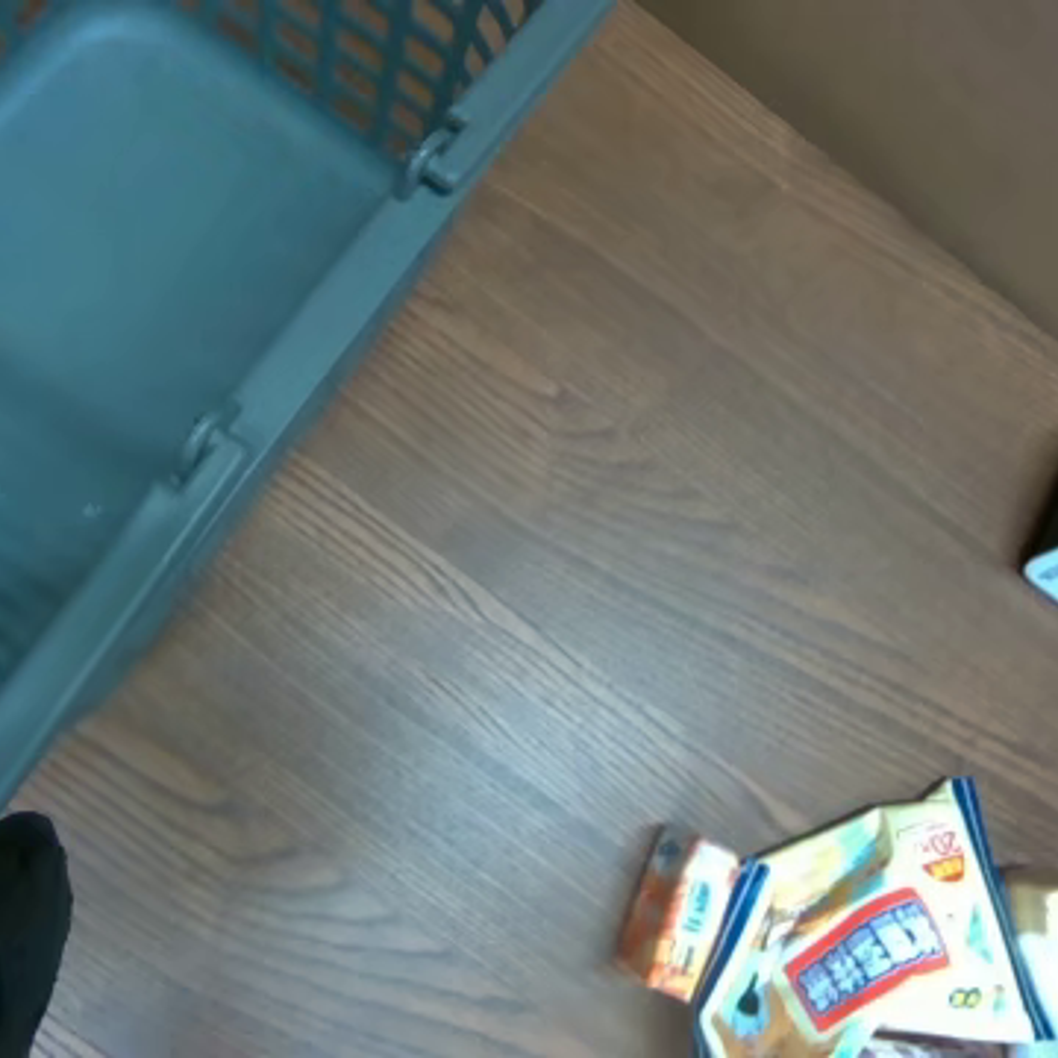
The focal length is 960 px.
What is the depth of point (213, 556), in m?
0.49
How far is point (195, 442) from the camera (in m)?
0.23
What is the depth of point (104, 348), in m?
0.48
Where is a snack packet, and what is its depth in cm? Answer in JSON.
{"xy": [862, 950], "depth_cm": 48.6}
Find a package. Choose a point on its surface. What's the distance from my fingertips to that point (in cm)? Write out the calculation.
Where the fingertips would meet: at (543, 870), depth ≈ 9.5 cm
Package: at (680, 906), depth ≈ 46.8 cm
Ahead = object depth - fingertip depth = 46.8 - 9.5 = 37.3 cm
Right of the fingertips ≈ 6.4 cm
Down from the fingertips ≈ 15.0 cm
Distance = √(ahead² + right² + down²) = √(37.3² + 6.4² + 15.0²) = 40.7 cm
